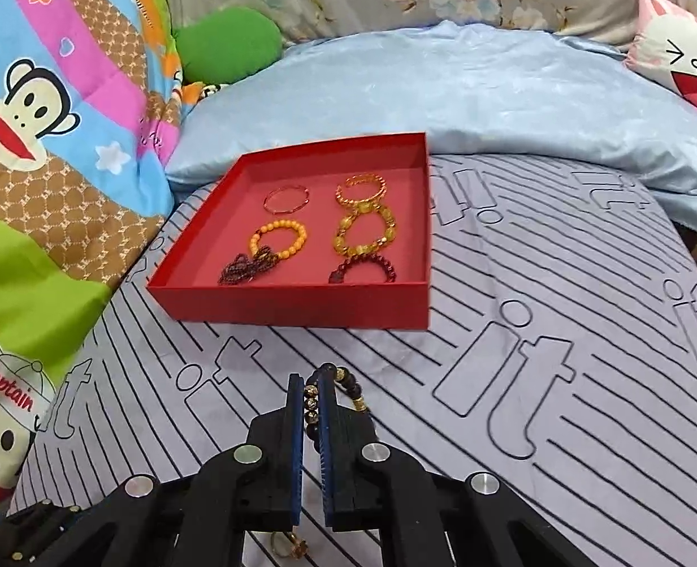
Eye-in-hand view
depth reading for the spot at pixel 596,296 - 23.7 cm
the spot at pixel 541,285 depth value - 25.8 cm
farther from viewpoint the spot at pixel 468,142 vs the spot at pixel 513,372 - the spot at pixel 468,142
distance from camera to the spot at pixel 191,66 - 79.7 cm
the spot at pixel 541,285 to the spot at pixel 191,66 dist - 102.2 cm
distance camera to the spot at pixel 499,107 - 43.2 cm
